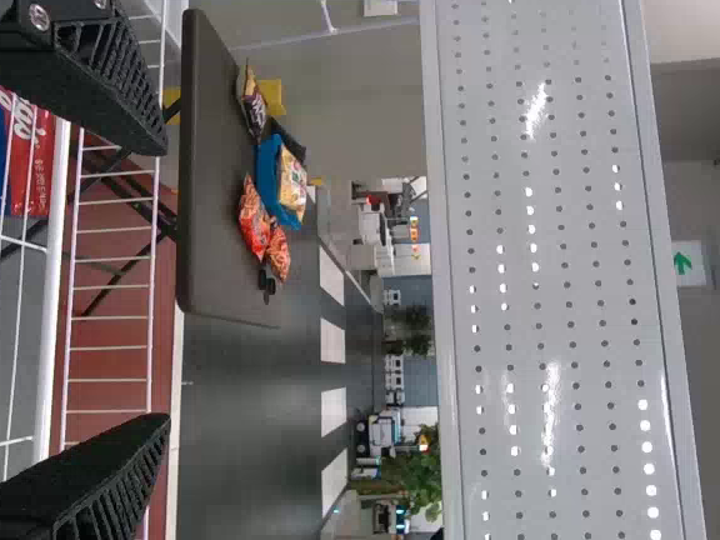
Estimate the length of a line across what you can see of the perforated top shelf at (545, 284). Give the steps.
True size ≈ 18.7 cm
Edge pixels: (434, 291), (673, 278)
Apparent size = sqrt((673 - 434)^2 + (291 - 278)^2) = 239 px
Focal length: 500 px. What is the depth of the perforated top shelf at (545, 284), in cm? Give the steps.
Distance from the camera = focal length * true size / apparent size = 500 * 18.7 / 239 = 39.1 cm
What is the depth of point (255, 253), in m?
1.512
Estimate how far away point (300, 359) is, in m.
5.121
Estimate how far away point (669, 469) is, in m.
0.359
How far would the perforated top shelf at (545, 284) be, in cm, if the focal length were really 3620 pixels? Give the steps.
Distance from the camera = focal length * true size / apparent size = 3620 * 18.7 / 239 = 283.2 cm
